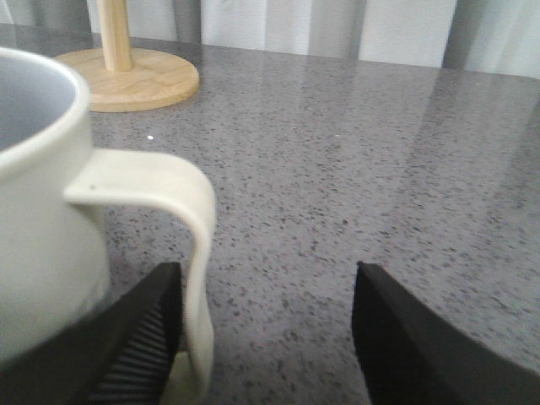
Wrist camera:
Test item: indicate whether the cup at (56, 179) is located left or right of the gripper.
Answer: For the cup at (56, 179), it's left.
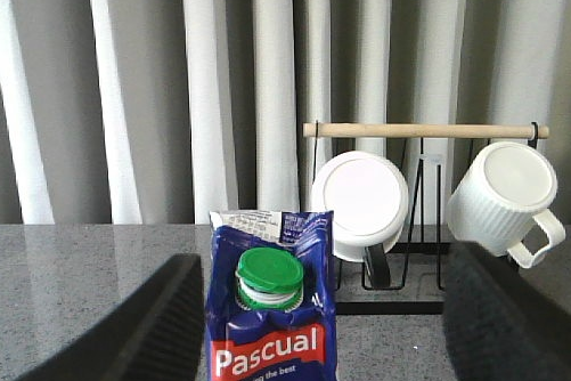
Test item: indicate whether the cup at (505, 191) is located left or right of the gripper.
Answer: For the cup at (505, 191), it's right.
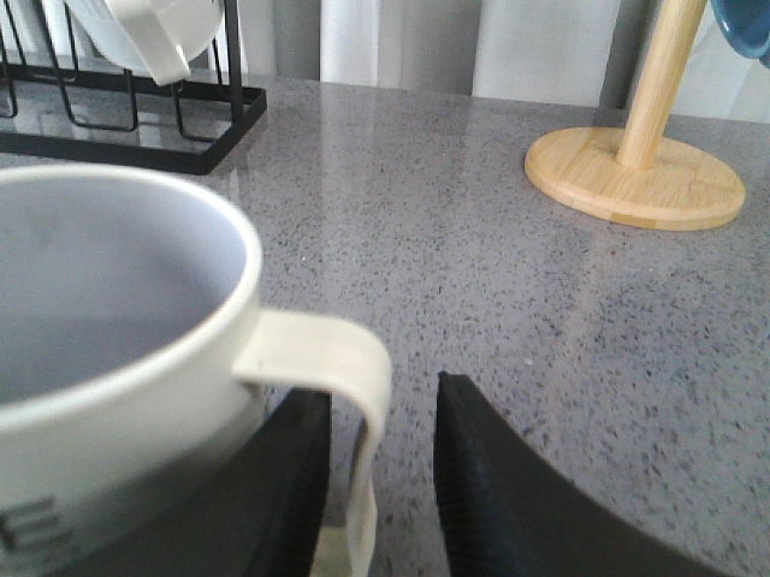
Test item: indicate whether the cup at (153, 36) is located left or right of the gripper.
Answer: For the cup at (153, 36), it's left.
